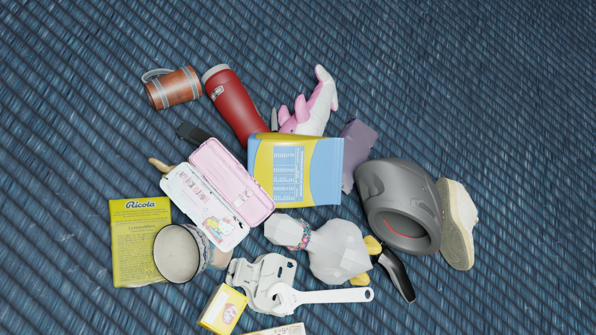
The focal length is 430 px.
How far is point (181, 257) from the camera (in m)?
0.804
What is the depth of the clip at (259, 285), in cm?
90.9
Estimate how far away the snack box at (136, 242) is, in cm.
87.8
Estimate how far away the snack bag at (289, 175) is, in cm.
94.0
